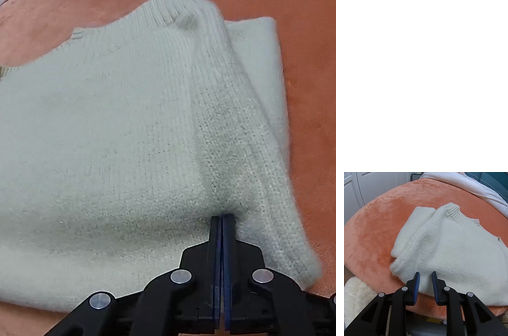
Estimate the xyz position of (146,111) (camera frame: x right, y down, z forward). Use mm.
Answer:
(-13, -33, 152)

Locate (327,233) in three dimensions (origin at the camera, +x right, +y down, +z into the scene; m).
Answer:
(0.080, 0.035, 0.111)

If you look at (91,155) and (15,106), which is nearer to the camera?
(91,155)

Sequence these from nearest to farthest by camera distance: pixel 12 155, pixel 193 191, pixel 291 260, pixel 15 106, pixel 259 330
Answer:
pixel 259 330 → pixel 291 260 → pixel 193 191 → pixel 12 155 → pixel 15 106

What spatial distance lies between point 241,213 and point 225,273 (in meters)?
0.036

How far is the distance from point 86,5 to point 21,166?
32.5 cm

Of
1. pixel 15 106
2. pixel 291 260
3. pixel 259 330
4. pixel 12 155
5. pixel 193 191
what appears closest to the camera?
pixel 259 330

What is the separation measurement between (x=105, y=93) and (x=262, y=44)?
0.395ft

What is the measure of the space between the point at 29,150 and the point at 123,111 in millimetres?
80

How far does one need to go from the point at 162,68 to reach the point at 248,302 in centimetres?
14.9

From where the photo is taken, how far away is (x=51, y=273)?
0.133 m

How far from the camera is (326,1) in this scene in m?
0.207

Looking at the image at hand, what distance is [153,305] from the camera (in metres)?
0.066

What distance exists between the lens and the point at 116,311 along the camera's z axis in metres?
0.070

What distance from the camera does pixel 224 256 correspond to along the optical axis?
8.7 cm

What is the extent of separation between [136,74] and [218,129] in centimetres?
8.4

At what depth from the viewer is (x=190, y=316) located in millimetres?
66

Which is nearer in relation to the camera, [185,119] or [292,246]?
[292,246]

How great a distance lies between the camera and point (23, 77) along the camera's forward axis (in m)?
0.252

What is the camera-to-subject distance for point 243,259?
0.087 m

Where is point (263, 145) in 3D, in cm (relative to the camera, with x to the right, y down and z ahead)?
(4.4, -1.0, 11.3)

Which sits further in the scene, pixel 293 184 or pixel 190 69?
pixel 190 69

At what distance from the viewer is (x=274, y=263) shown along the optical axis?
0.321 ft
